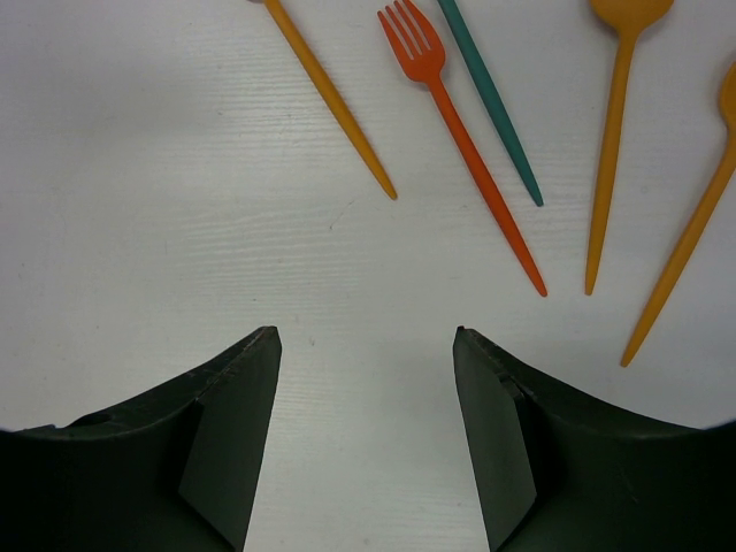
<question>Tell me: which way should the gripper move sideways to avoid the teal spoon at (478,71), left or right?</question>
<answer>left</answer>
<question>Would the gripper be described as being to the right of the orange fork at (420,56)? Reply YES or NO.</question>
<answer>NO</answer>
